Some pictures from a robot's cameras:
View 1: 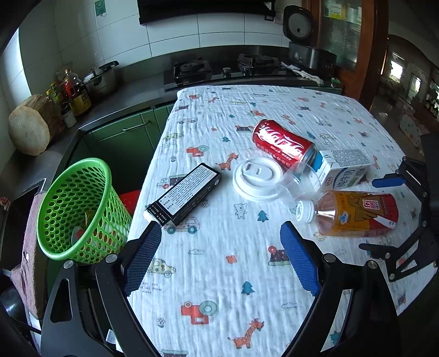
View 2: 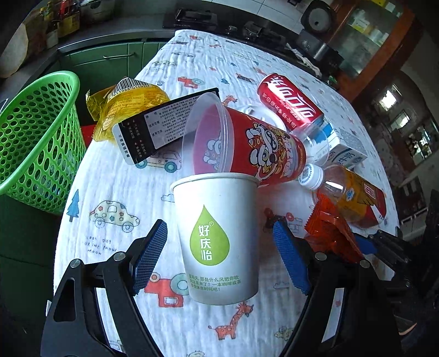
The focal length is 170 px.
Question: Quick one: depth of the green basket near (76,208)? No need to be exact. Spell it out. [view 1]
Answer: Fifteen inches.

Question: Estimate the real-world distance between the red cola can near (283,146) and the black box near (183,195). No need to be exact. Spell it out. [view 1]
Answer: Seven inches.

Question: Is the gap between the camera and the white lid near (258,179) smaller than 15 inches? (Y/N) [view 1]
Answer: Y.

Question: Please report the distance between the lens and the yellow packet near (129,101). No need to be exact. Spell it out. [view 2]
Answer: Five inches.

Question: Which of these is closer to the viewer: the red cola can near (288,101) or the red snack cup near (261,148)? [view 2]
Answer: The red snack cup.

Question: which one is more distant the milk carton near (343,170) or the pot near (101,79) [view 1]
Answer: The pot.

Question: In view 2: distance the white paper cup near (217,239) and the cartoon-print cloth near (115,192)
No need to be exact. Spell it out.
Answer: Four inches.

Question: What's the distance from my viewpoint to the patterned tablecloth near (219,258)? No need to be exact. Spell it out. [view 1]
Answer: Eight inches.

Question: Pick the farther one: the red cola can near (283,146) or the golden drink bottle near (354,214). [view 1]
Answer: The red cola can.

